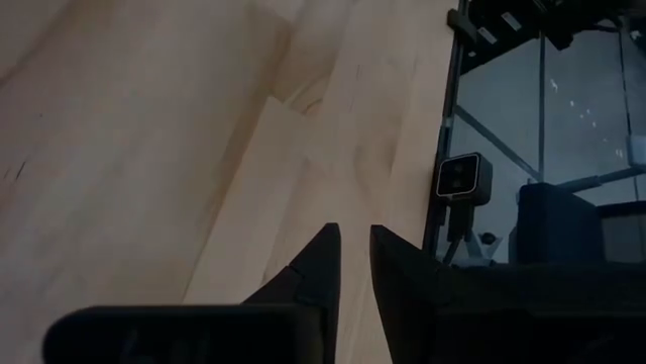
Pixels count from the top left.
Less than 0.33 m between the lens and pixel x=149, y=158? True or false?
true
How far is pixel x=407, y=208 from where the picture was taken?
That's 0.33 m.
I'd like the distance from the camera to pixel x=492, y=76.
Looks like 2.27 m.
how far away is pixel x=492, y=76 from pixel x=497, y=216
Just about 1.02 m.
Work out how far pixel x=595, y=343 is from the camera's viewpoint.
0.04 m from the camera.
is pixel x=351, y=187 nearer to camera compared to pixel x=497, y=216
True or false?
true
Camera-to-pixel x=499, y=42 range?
Maybe 0.64 m.
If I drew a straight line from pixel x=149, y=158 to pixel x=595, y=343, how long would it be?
Close to 0.23 m.
